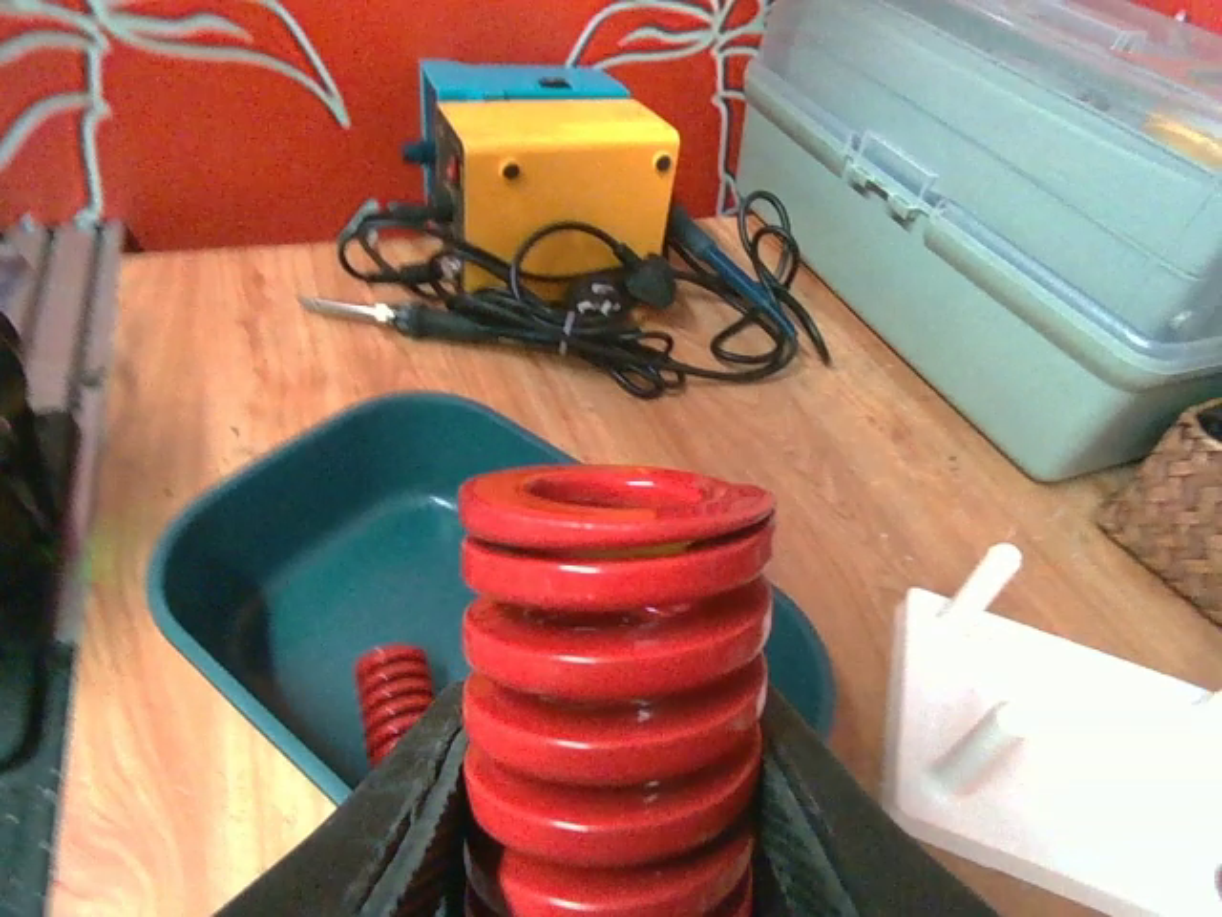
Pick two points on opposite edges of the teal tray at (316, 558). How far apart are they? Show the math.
Actual span ≈ 16.1 cm
Edges: (225, 694), (499, 414)
Span in the image = sqrt((499 - 225)^2 + (694 - 414)^2) = 392 px
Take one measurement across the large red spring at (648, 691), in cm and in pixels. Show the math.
Actual span ≈ 2.7 cm
Edges: (464, 691), (764, 691)
Span in the image = 764 - 464 = 300 px
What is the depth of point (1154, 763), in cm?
32.2
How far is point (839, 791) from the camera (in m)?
0.063
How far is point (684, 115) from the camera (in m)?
0.665
